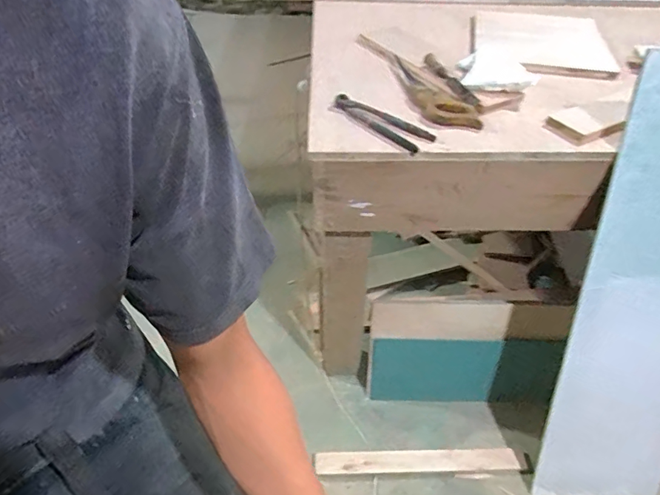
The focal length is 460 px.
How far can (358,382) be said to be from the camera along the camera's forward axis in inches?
57.68

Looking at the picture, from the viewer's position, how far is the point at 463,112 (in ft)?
3.121

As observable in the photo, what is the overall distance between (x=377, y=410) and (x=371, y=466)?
0.587 ft

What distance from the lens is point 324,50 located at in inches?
53.50

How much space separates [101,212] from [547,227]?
88.2 centimetres

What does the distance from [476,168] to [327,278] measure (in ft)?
1.677

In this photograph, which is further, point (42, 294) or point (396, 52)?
point (396, 52)

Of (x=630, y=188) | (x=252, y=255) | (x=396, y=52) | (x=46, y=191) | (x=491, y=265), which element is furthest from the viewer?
(x=491, y=265)

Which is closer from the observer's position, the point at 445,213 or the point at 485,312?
the point at 445,213

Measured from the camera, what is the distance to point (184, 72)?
216 millimetres

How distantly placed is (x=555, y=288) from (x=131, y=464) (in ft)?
4.973

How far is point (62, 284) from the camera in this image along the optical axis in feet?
0.803

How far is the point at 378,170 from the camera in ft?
2.986

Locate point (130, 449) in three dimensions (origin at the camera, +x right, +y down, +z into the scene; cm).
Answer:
(-22.1, 22.4, 50.7)

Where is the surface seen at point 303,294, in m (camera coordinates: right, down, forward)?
(-0.099, 0.173, 1.681)

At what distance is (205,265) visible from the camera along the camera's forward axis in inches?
11.48

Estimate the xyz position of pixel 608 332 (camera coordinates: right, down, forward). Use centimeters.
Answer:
(65.8, 20.1, 108.0)

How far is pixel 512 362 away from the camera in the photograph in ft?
4.275

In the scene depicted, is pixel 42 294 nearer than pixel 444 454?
Yes

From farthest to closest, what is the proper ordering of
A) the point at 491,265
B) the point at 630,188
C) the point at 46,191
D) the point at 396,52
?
the point at 491,265
the point at 396,52
the point at 630,188
the point at 46,191

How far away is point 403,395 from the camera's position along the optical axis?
4.675 feet

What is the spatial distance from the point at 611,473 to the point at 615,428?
0.124 metres
